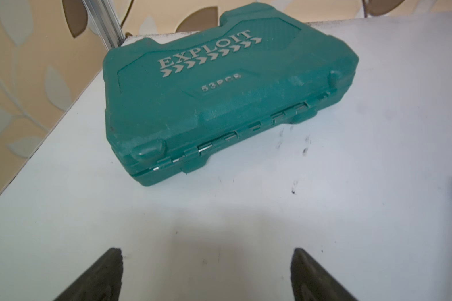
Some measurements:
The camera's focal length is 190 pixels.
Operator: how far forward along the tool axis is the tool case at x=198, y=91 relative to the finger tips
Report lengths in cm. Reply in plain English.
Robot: The axial distance from the jaws to the tool case at x=198, y=91 is 11.5 centimetres.
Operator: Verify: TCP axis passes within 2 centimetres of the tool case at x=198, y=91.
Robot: no
